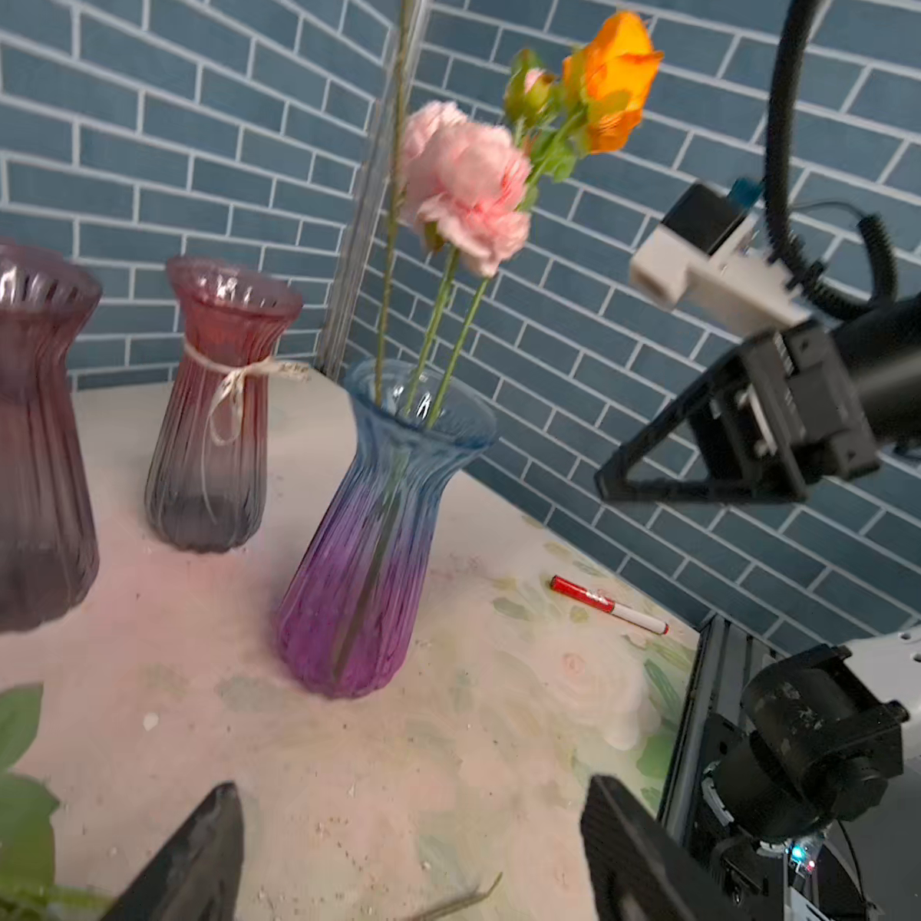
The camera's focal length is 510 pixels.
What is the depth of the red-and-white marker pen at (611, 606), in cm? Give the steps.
Physical size ≈ 15.3 cm
Opposite edges: (551, 581), (668, 631)
Size in the image = √((668 − 551)² + (631 − 581)²) = 127 px
Depth = focal length × physical size / size in the image = 510 × 15.3 / 127 = 61.4 cm
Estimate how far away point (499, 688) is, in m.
0.464
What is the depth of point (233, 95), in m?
0.602
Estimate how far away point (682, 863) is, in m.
0.071
